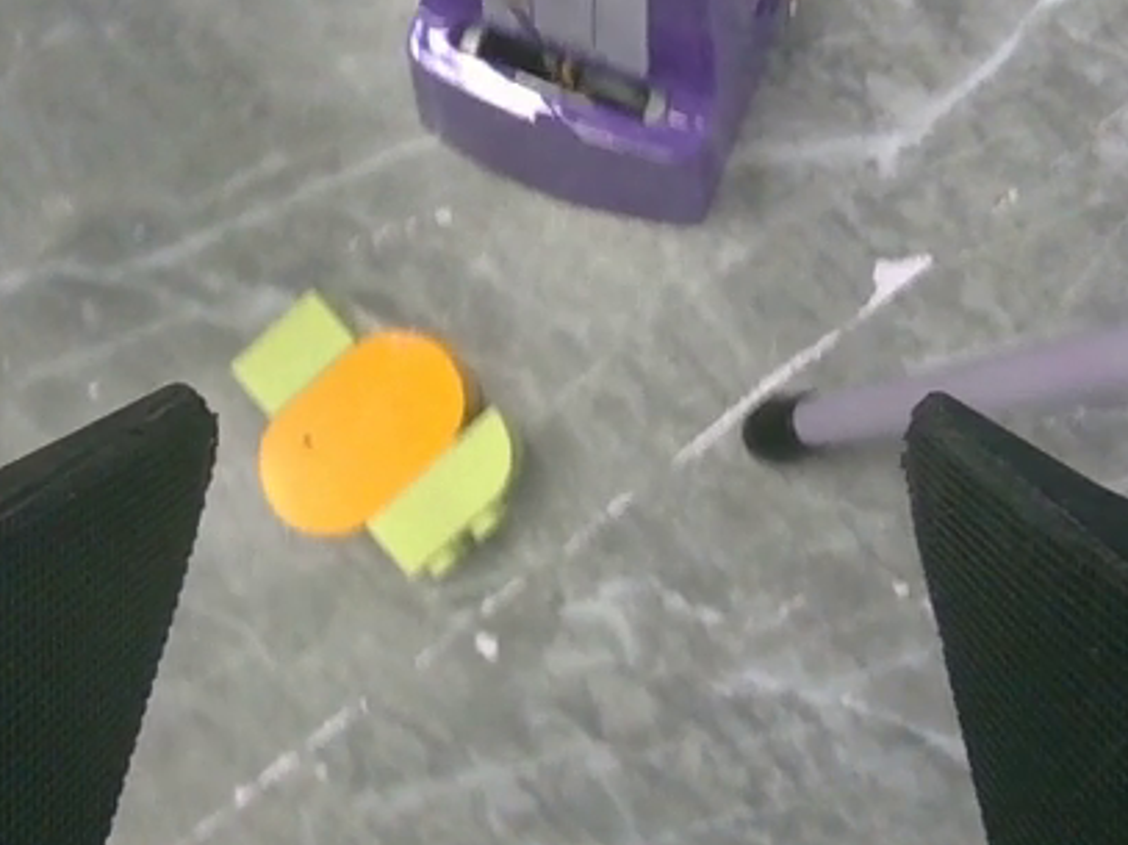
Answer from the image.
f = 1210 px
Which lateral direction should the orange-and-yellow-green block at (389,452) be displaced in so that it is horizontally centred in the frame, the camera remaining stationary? right
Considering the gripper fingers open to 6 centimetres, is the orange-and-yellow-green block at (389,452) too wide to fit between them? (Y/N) Y
